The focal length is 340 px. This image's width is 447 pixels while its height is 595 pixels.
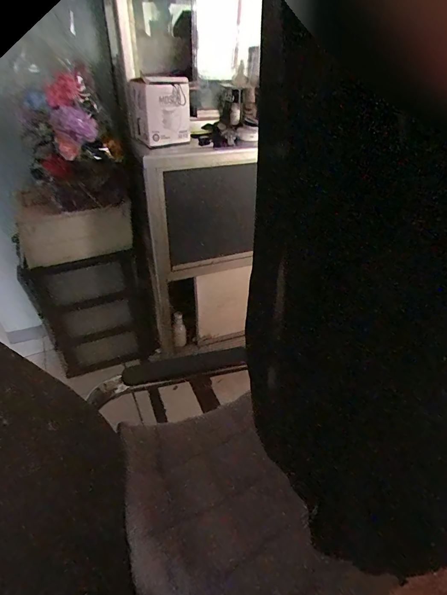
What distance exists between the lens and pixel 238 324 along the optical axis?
128.0 centimetres

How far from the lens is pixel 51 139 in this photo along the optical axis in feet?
2.828

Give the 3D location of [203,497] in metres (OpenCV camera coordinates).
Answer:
(-0.034, 0.346, 0.581)

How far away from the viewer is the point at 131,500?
53.8cm

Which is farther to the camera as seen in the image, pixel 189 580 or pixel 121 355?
pixel 121 355

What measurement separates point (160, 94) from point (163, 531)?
90.9 centimetres

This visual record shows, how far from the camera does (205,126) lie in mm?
941

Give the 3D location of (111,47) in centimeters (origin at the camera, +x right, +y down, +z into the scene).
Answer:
(-31.4, -70.1, 94.1)

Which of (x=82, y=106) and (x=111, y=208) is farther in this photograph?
(x=111, y=208)

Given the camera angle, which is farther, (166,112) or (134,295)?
(134,295)

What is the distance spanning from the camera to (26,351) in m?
1.472

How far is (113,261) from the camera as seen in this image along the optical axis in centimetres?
116.5

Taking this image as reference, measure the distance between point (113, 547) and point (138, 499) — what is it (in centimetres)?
6.8

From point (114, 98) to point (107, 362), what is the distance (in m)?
0.972

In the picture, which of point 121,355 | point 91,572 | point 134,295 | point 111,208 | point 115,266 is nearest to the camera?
point 91,572

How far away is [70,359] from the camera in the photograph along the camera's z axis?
4.223ft

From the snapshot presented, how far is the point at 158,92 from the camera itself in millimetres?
807

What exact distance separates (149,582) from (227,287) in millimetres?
844

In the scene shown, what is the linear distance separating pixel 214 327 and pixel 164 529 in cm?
75.5

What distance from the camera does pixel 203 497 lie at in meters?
0.581

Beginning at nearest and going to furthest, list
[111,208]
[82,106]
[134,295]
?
[82,106] < [111,208] < [134,295]

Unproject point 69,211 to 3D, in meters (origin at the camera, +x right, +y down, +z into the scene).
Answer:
(-0.428, -0.240, 0.933)

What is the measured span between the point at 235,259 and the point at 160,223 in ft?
0.955
